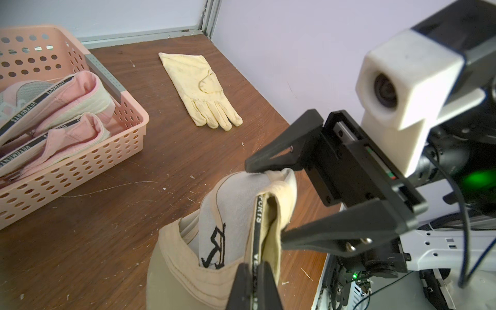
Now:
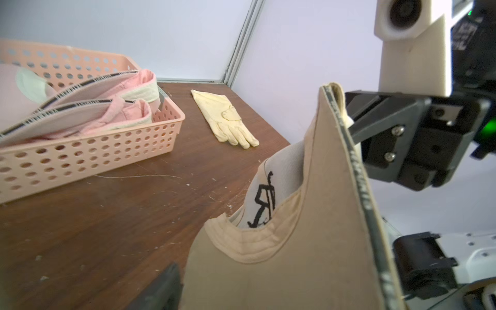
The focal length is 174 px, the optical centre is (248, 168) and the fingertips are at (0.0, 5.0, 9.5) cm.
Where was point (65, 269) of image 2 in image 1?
[51, 302]
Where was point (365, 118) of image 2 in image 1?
[322, 222]
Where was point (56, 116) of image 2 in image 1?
out of view
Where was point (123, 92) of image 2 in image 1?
[61, 112]
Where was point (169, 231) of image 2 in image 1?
[149, 245]
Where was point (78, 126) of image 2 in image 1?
[17, 171]
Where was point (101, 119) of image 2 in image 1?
[42, 157]
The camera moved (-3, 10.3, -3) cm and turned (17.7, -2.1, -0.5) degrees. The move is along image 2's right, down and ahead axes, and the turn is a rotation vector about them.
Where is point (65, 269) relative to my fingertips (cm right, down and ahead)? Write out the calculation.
Same point in image 1: (51, 302)
Lens distortion: small
Corrected for the turn = (51, 302) rotated by (-17.7, 2.1, 0.5) degrees = (-5, 405)
Disparity in y = 405 - 269 = 136 px
Pixels from centre = 405 - 168 = 237 px
Depth = (focal length × move down - pixels from centre × move ahead) / disparity = (174 × 10.3 - 237 × (-3)) / 136 = (1792.2 - (-711)) / 136 = 2503.2 / 136 = 18.4 cm
Right of the camera ≈ -19.5 cm
Down from the camera ≈ 10.0 cm
Offset = (right, down, depth) - fingertips = (-19.5, 10.0, 18.4) - (0.0, 5.0, 9.5) = (-19.5, 5.0, 8.9) cm
Between the fingers? no
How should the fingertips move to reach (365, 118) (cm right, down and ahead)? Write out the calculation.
Same point in image 1: (322, 222)
Lens distortion: small
Corrected for the turn = (322, 222) rotated by (-17.7, 2.1, 0.5) degrees = (342, 292)
Disparity in y = 292 - 118 = 174 px
Pixels from centre = 292 - 168 = 124 px
Depth = (focal length × move down - pixels from centre × move ahead) / disparity = (174 × 10.3 - 124 × (-3)) / 174 = (1792.2 - (-372)) / 174 = 2164.2 / 174 = 12.4 cm
Right of the camera ≈ 8.4 cm
Down from the camera ≈ -3.4 cm
Offset = (right, down, depth) - fingertips = (8.4, -3.4, 12.4) - (0.0, 5.0, 9.5) = (8.4, -8.4, 2.9) cm
Between the fingers? no
